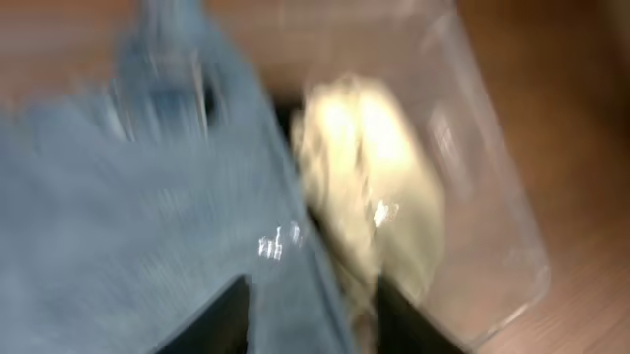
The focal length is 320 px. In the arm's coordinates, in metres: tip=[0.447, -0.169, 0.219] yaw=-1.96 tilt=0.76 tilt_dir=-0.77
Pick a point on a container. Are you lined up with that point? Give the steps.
Container: at (395, 40)
Going straight down, the gripper lands at: (262, 275)
Offset right in the picture ≈ 0.188 m
Offset up in the picture ≈ 0.290 m
Picture right, in the arm's axes = (cos(yaw), sin(yaw)) = (cos(-1.96), sin(-1.96)) = (-0.379, -0.925)
Picture up, in the arm's axes = (-sin(yaw), cos(yaw)) = (0.925, -0.379)
Move = offset right * picture right + offset up * picture up = 0.188 * (-0.379, -0.925) + 0.290 * (0.925, -0.379) = (0.197, -0.284) m
New position = tip + move = (0.447, -0.169) + (0.197, -0.284) = (0.644, -0.453) m
Length of the move = sqrt(0.197^2 + (-0.284)^2) = 0.346 m
Lined up (within 0.02 m)? 0.346 >= 0.02, so no
